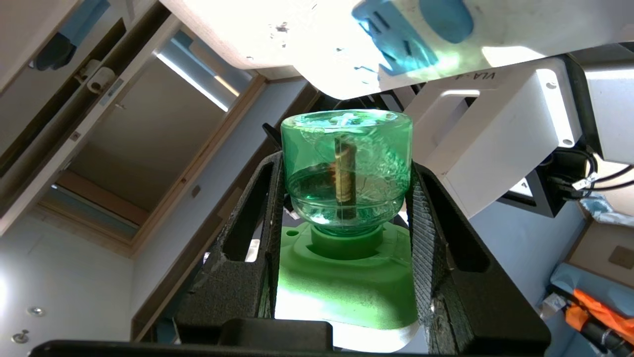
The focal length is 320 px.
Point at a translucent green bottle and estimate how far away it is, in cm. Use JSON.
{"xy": [346, 145], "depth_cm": 10.6}
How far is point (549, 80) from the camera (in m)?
0.369
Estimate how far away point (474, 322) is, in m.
0.067
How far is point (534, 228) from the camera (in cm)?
143.3
